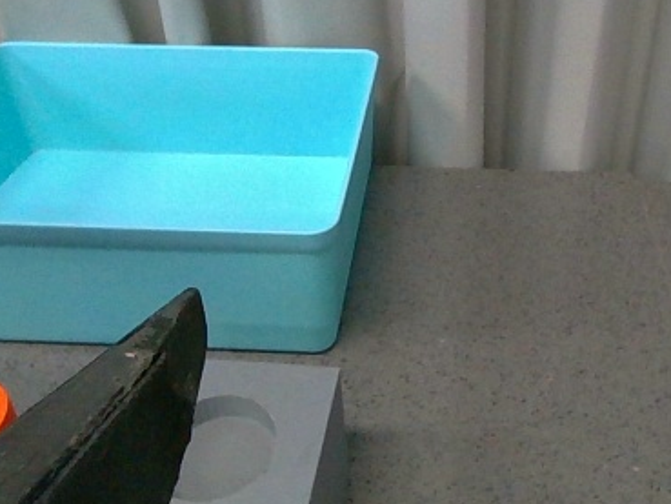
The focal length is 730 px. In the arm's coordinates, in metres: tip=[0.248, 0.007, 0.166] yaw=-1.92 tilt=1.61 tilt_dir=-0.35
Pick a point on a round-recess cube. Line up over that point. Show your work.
Round-recess cube: pixel (251, 484)
Going straight down, the gripper lands: below the image
Gap right in the image ≈ -0.080 m
Gap up in the image ≈ 0.108 m
Image right, in the arm's axes = (cos(yaw), sin(yaw)) = (cos(-1.92), sin(-1.92)) = (-0.342, -0.940)
Image up, in the arm's axes = (-sin(yaw), cos(yaw)) = (0.940, -0.342)
Move = gap right · image right + gap up · image up = -0.080 · (-0.342, -0.940) + 0.108 · (0.940, -0.342) = (0.129, 0.038) m
Goal = tip + move = (0.248, 0.007) + (0.129, 0.038) = (0.377, 0.045) m
Length of the move = √(0.129² + 0.038²) = 0.134 m
Lined up before the move (within 0.02 m)? 0.134 ≥ 0.02, so no
